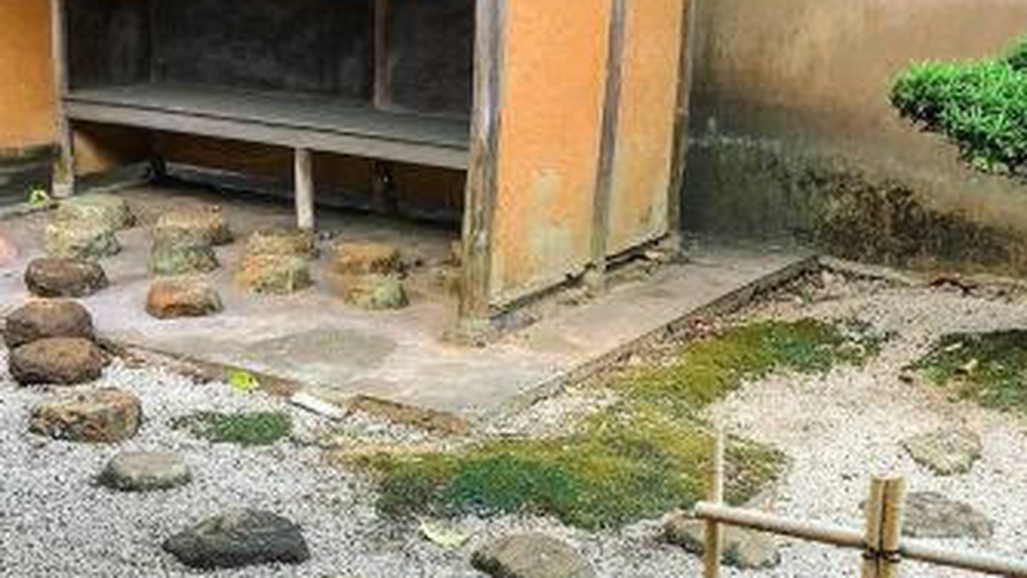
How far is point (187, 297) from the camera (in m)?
8.133
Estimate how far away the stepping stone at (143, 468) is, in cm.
621.5
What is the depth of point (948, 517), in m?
5.887
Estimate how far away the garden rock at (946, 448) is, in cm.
658.4
